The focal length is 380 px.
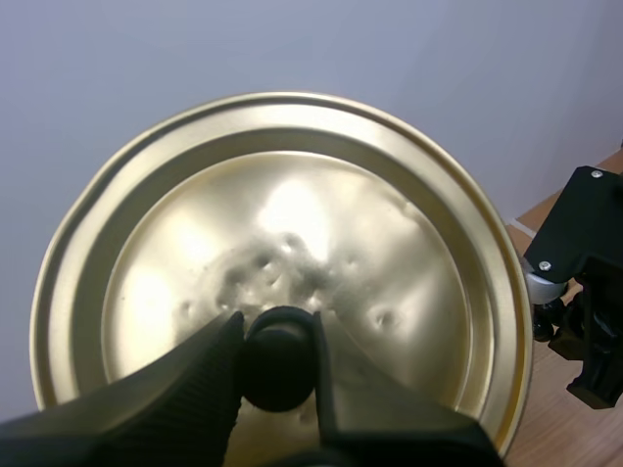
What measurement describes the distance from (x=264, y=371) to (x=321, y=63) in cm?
30.4

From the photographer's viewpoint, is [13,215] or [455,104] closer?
[13,215]

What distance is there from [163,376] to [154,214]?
0.089 metres

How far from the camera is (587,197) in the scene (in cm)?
25.5

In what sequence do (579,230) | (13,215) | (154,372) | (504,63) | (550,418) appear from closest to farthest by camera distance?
1. (154,372)
2. (579,230)
3. (13,215)
4. (550,418)
5. (504,63)

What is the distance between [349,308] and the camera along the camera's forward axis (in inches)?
5.77

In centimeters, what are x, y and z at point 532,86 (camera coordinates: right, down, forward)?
(28.5, -19.0, 48.0)

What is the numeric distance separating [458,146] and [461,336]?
38.9cm

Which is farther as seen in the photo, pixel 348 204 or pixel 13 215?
pixel 13 215

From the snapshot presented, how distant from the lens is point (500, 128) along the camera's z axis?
494 millimetres

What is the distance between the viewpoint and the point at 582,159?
2.042ft

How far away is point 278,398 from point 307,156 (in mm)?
90

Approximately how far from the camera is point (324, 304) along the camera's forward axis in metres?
0.147

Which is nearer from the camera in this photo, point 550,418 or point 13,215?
point 13,215

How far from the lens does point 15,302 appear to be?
334 millimetres

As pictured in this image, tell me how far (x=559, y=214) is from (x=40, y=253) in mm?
404

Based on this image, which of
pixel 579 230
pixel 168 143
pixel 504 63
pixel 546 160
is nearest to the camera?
pixel 168 143

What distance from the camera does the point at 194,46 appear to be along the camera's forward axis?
29.1cm

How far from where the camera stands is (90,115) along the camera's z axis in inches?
11.22

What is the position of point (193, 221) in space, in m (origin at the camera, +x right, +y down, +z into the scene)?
(-0.046, -0.005, 0.151)

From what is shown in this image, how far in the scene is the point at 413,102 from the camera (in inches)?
16.17

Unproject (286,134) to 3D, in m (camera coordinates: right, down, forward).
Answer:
(-0.010, -0.038, 0.147)

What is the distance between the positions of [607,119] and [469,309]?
650 mm
